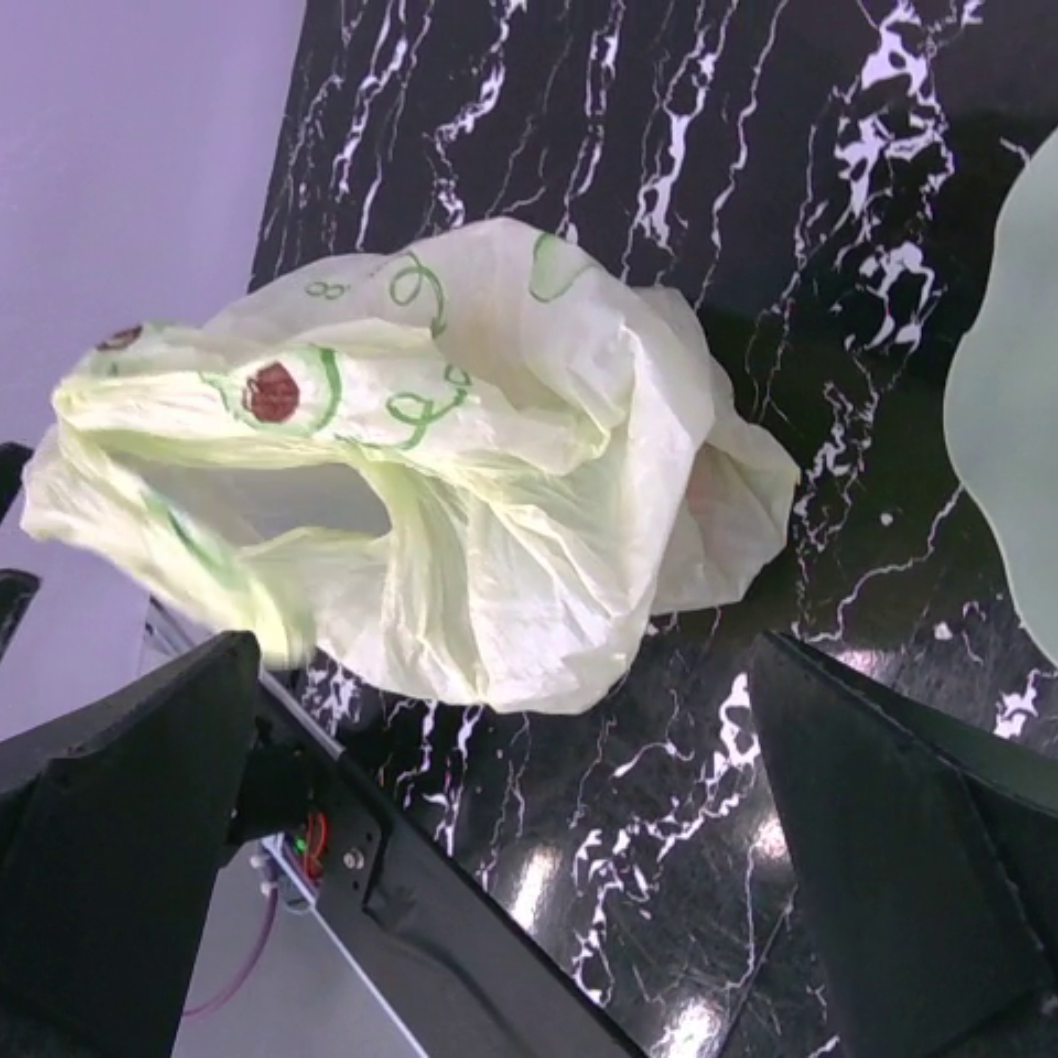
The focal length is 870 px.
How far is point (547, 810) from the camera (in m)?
0.47
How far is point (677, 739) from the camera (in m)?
0.41
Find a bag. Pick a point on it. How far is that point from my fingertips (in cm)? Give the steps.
Where the fingertips would meet: pixel (501, 651), depth ≈ 14.9 cm
Bag: pixel (441, 463), depth ≈ 24.7 cm
Forward = object depth − fingertip depth = 24.7 − 14.9 = 9.8 cm
Right of the fingertips ≈ -1.8 cm
Down from the fingertips ≈ -4.1 cm
Straight-line distance = √(forward² + right² + down²) = √(9.8² + (-1.8)² + (-4.1)²) = 10.8 cm
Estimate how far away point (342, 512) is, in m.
0.28
